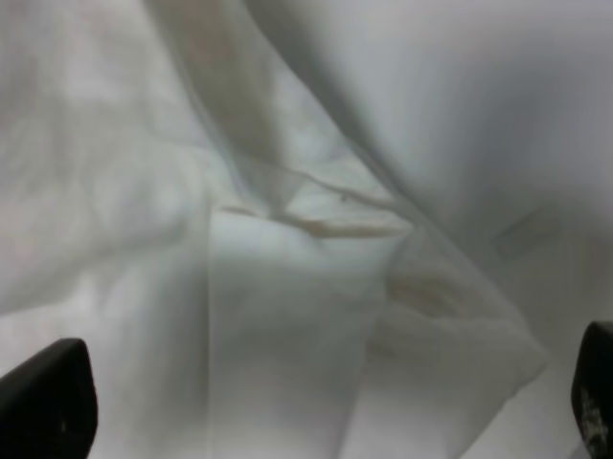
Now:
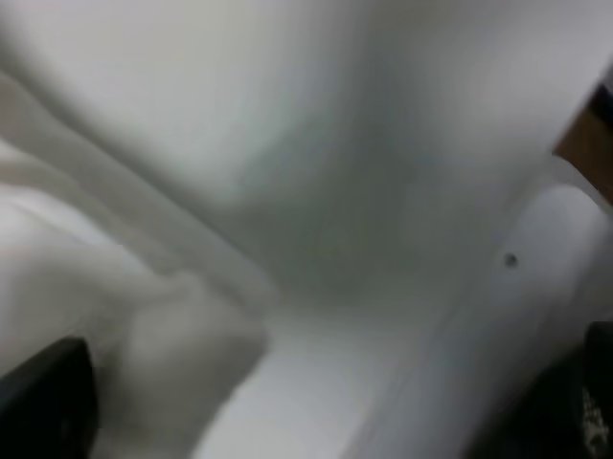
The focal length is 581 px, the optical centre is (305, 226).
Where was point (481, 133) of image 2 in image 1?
out of view
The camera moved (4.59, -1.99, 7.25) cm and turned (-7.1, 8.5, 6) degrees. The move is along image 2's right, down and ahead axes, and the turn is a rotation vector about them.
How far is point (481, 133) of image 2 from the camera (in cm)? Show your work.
In image 1: out of view, so can't triangulate
Depth ≈ 18.6 cm
